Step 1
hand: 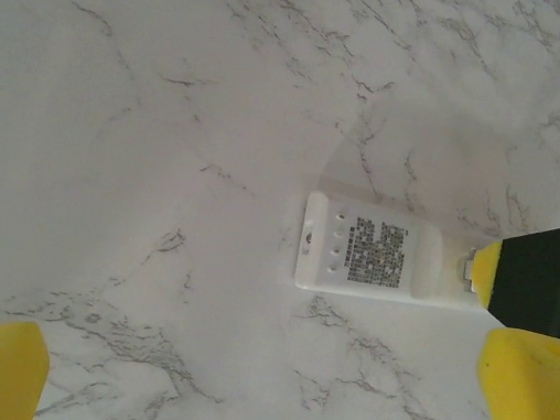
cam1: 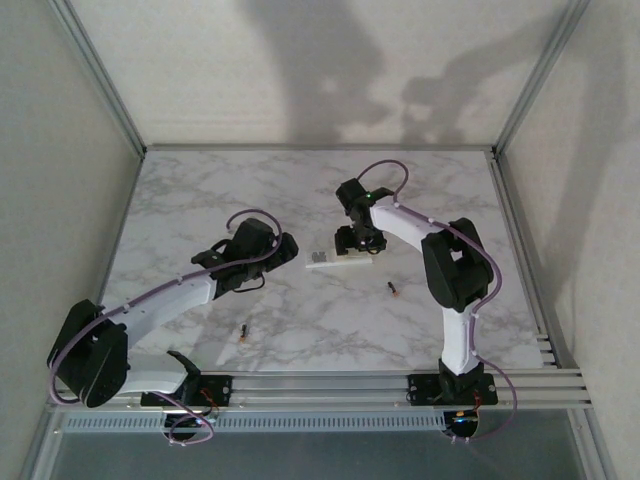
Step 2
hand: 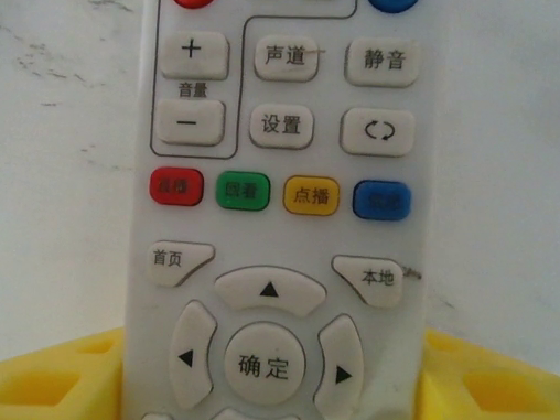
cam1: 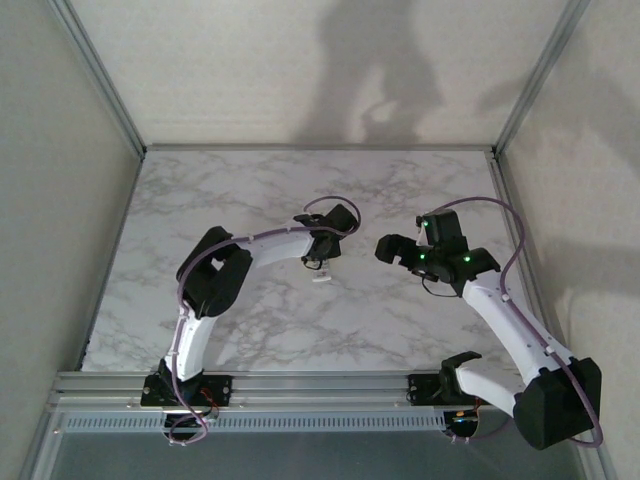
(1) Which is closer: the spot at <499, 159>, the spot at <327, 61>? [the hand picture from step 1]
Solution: spot at <327, 61>
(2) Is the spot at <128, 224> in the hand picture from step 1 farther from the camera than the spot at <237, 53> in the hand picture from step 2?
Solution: yes
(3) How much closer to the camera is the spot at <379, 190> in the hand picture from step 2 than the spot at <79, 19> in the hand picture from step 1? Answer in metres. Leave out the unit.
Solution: 0.104
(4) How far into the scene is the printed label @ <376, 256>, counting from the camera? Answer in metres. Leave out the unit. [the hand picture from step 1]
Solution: 0.224
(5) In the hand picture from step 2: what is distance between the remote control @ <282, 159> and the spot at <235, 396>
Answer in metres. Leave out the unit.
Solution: 0.038
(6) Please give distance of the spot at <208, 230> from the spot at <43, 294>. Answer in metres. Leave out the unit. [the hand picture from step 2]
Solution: 0.061
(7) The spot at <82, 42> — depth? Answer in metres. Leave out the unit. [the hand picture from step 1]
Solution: 0.169
